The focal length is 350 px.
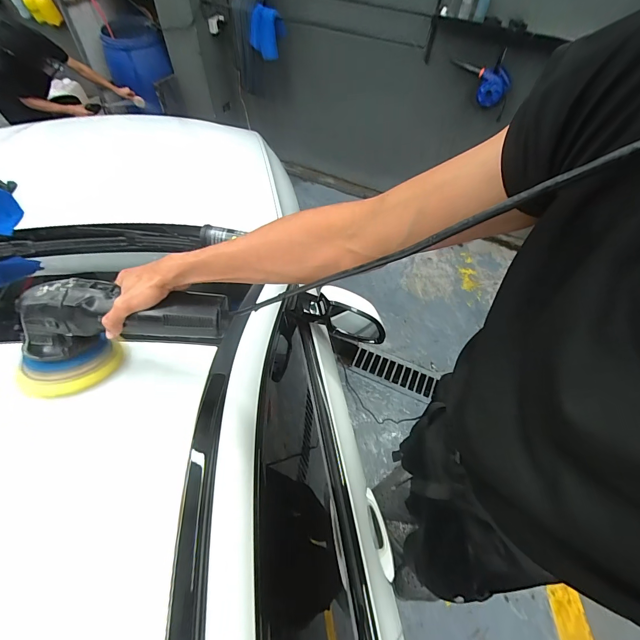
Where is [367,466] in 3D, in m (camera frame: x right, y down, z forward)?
(0.268, 0.806, 1.956)

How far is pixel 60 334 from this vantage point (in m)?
0.496

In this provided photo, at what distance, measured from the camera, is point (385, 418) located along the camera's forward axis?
2.129 m

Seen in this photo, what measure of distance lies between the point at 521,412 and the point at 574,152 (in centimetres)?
20.9

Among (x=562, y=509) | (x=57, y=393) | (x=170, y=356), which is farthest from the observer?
(x=170, y=356)

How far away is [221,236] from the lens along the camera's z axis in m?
1.236

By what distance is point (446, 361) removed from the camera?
7.587 feet

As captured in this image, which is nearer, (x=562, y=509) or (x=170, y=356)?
(x=562, y=509)

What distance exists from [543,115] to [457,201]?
0.077m

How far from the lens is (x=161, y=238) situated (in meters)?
1.348

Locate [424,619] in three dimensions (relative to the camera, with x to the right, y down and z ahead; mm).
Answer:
(468, 1329, 1585)

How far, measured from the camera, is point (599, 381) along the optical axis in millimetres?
201

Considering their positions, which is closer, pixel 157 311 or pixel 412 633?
pixel 157 311

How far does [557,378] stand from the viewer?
22.5cm

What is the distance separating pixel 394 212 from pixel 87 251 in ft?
4.439

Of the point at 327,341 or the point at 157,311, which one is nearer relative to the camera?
the point at 157,311

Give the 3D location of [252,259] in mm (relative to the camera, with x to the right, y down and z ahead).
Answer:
(-80, -73, 419)

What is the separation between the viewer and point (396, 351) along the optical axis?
237.6cm

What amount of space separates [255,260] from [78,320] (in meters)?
0.276

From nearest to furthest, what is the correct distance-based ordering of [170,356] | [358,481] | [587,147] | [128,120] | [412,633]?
[587,147]
[170,356]
[358,481]
[412,633]
[128,120]

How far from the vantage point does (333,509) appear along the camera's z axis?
0.984 m

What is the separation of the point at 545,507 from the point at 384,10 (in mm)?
2316

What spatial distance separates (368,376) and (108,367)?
1.855m
